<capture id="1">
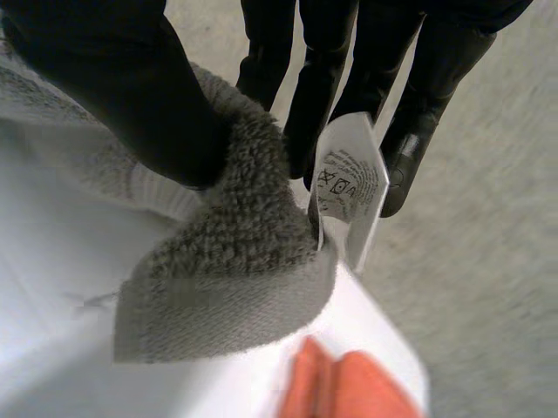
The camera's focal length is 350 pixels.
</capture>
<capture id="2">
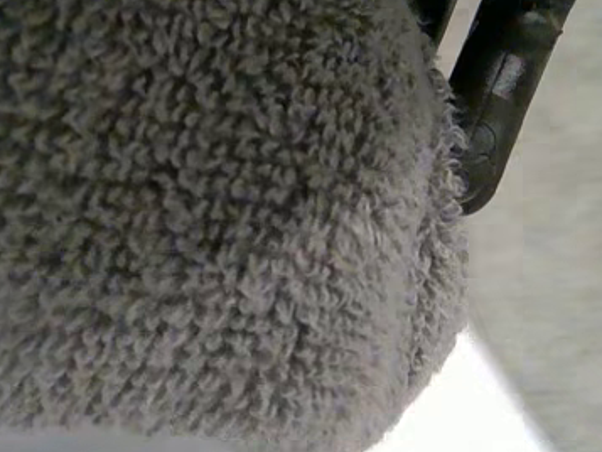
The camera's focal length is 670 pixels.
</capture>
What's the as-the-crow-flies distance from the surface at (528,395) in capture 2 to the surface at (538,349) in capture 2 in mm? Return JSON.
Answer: {"answer_mm": 38}
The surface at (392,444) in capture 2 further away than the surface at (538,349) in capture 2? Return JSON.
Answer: {"answer": false}
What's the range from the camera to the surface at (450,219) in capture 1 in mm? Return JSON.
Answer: {"answer_mm": 624}
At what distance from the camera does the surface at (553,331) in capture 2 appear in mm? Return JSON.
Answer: {"answer_mm": 520}
